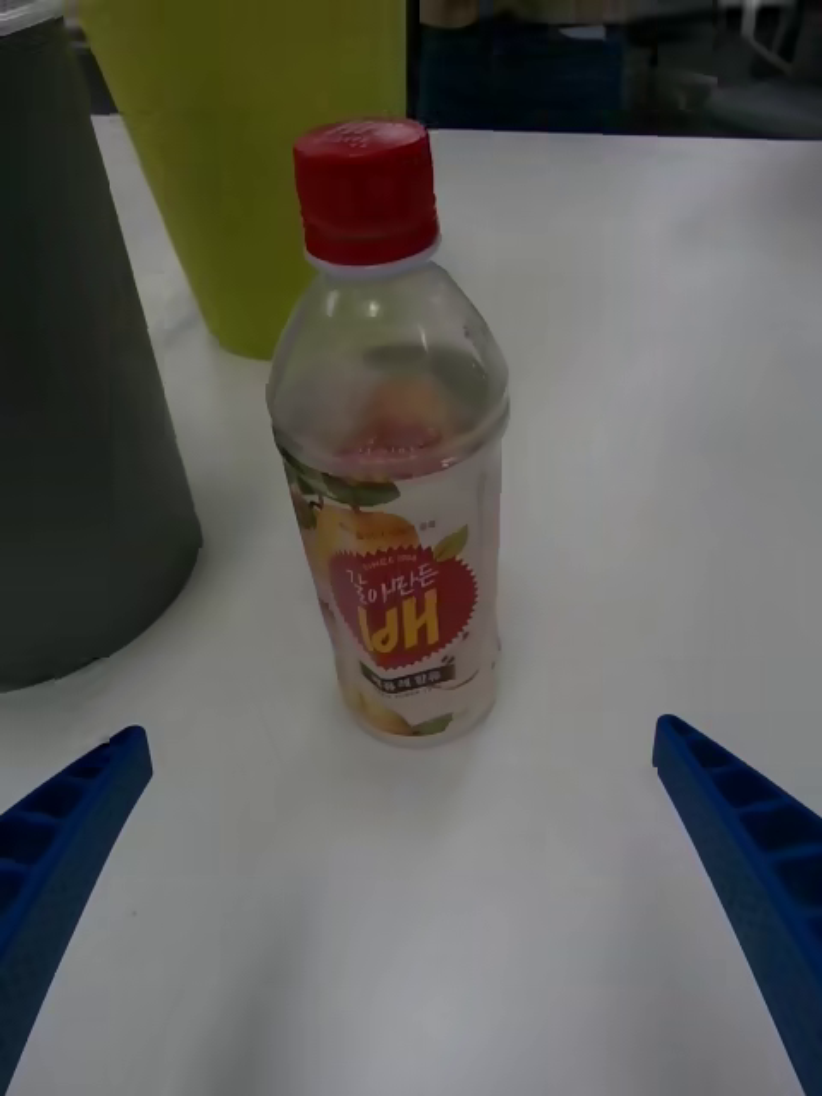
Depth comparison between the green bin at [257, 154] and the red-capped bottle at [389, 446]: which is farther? The green bin, it's more distant.
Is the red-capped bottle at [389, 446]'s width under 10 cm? Yes.
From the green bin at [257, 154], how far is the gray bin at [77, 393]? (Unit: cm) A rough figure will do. Just about 22 cm.
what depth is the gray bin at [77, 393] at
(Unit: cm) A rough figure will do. Roughly 24 cm from the viewpoint.
